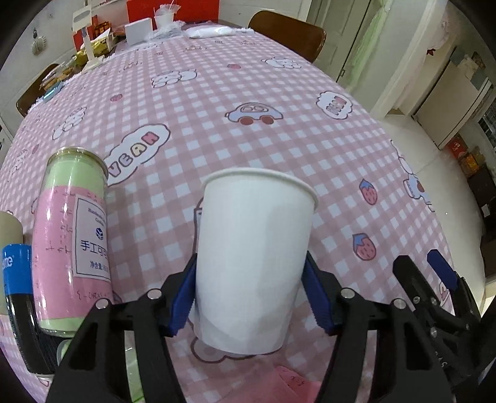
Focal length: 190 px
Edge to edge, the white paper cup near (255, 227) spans 5.2 cm.
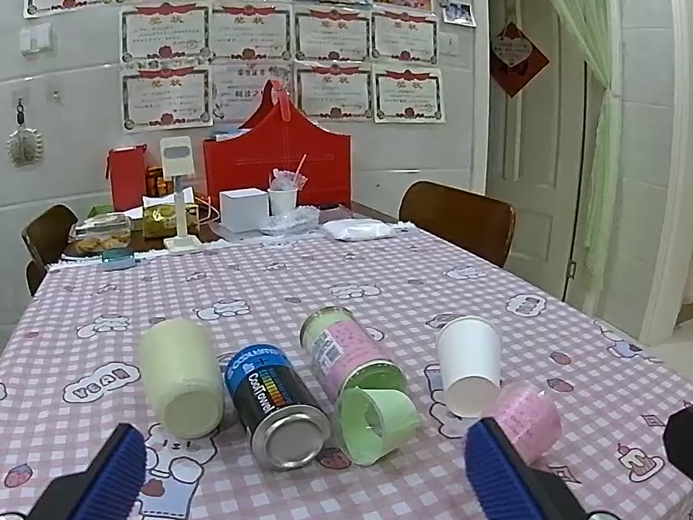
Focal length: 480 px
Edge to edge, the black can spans 5.7 cm.
